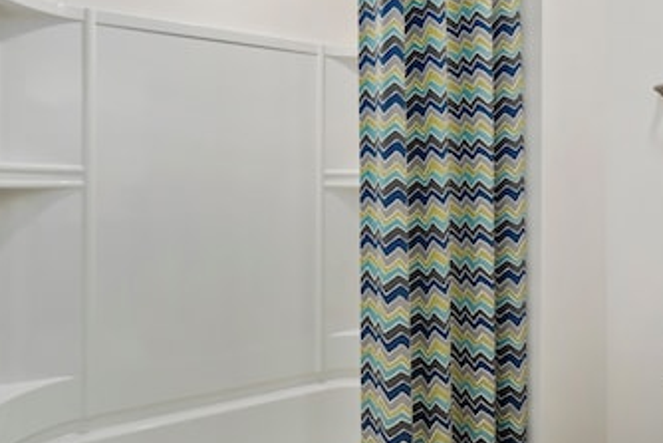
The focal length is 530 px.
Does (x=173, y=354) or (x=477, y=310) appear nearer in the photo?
(x=477, y=310)

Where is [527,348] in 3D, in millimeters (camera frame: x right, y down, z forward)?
(594, 380, 1626)

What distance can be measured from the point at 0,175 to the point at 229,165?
74cm

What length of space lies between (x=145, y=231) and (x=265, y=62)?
0.79 meters

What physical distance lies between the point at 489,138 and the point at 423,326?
1.87 ft

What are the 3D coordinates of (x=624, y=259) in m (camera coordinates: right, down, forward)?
(0.94, 0.12, 1.70)

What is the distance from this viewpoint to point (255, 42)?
205 cm

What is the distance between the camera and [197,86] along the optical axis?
1979mm

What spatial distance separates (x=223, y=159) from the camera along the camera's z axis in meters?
2.04

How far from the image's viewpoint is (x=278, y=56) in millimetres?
2111

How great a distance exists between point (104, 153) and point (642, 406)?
1934mm

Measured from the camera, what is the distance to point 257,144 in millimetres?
2100

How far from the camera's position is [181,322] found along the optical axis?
201cm

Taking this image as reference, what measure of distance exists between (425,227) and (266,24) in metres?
1.18

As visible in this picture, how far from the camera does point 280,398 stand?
214 cm

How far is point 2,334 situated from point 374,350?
1213 millimetres

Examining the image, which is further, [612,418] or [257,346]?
[257,346]

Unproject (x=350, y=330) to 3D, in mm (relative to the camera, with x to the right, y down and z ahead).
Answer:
(85, 467, 2342)

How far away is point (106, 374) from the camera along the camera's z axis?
1.89m

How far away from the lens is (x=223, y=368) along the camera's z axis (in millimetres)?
2085

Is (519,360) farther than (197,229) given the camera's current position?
No
